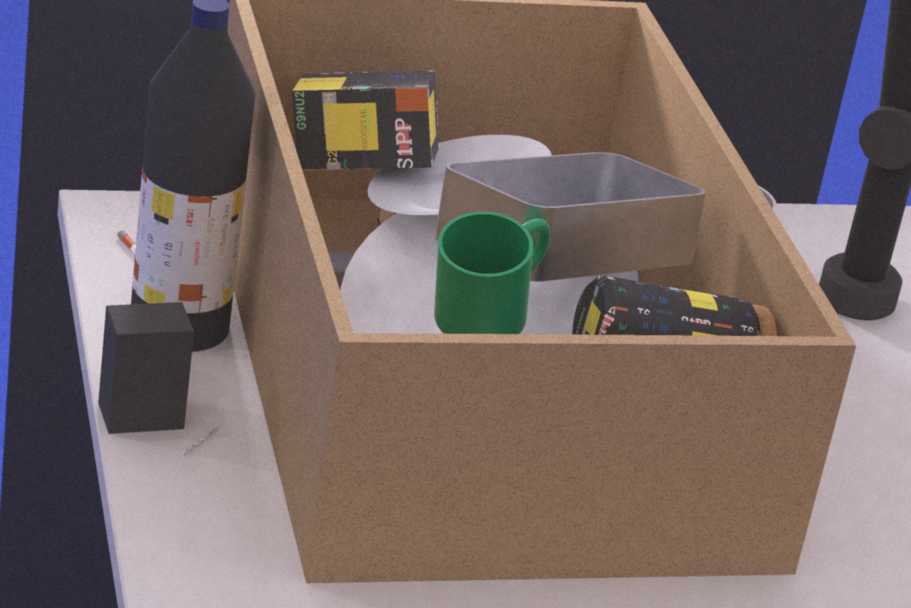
Can you measure the bottle seen at 195,176 to the spot at 391,43, in metres?
=> Straight line: 0.3 meters.
I'd like the distance from the camera to the bottle seen at 195,176. Measure in metres.
=> Approximately 2.1 meters.
What's the length of the vector from the spot at 501,147 to the spot at 183,117, in metres?
=> ~0.4 meters
Has the box seen at 366,120 got more than 0.94 meters of space between it and the camera? Return a boolean.
=> true
Camera-to-spot at 260,130 range, in metres?
=> About 2.1 meters from the camera.
Can you tell how far the spot at 159,313 is from the camera, in metres?
=> The spot at 159,313 sits about 2.0 meters away.
The spot at 43,112 — depth, in metres?
=> 2.6 meters, roughly.
I need to know if the spot at 690,547 is closer than 3 meters to the camera. Return a boolean.
=> true
